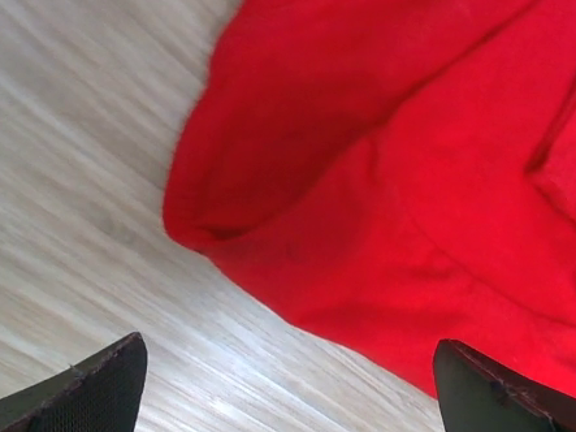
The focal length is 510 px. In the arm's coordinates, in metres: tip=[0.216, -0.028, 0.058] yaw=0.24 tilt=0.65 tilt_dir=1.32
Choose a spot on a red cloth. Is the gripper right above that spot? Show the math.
Red cloth: at (421, 159)
Spot straight below the gripper: (255, 304)
Error right in the picture ≈ 0.065 m
Error up in the picture ≈ 0.051 m
Picture right, in the arm's axes = (cos(yaw), sin(yaw)) = (cos(0.24), sin(0.24)) = (0.971, 0.238)
Picture up, in the arm's axes = (-sin(yaw), cos(yaw)) = (-0.238, 0.971)
Move = error right × picture right + error up × picture up = 0.065 × (0.971, 0.238) + 0.051 × (-0.238, 0.971) = (0.051, 0.065) m
New position = tip + move = (0.216, -0.028) + (0.051, 0.065) = (0.267, 0.037) m
Distance to move = √(0.051² + 0.065²) = 0.083 m
Lined up (within 0.02 m)? 0.083 ≥ 0.02, so no
